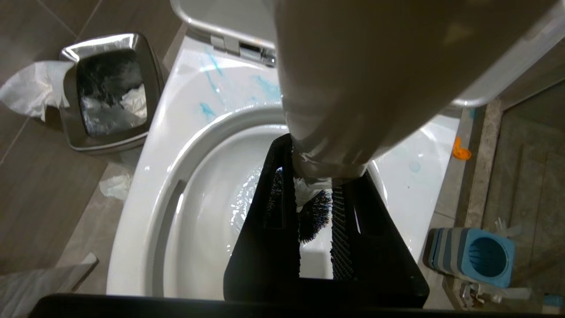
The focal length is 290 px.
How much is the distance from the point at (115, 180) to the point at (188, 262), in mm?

~494 mm

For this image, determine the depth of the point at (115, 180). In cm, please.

~78.7 cm

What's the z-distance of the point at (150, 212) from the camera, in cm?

~35.5 cm

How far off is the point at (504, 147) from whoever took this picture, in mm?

~773 mm

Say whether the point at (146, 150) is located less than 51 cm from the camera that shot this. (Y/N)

Y

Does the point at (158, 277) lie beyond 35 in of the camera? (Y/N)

N

